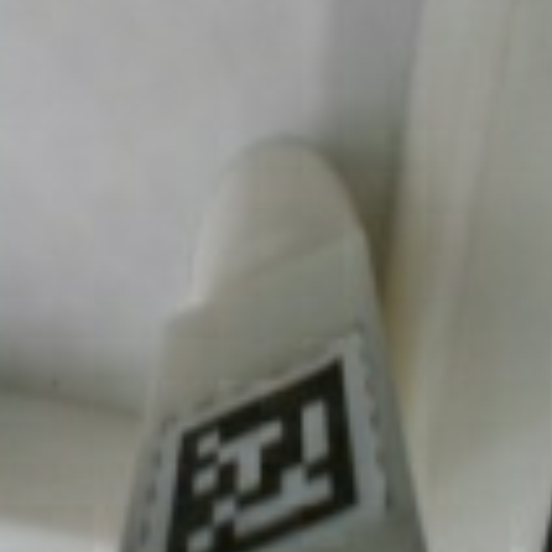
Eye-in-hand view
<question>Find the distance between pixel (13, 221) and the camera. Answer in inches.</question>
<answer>6 inches.</answer>
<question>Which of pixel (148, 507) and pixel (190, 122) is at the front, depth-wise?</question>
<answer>Pixel (148, 507).</answer>
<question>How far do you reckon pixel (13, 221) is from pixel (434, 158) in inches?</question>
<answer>3 inches.</answer>
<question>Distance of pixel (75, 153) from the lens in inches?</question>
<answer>6 inches.</answer>
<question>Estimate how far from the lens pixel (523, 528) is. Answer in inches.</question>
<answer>5 inches.</answer>
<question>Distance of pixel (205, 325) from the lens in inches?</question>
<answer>5 inches.</answer>
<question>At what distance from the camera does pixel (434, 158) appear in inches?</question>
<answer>5 inches.</answer>
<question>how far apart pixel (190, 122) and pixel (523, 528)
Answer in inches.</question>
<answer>3 inches.</answer>
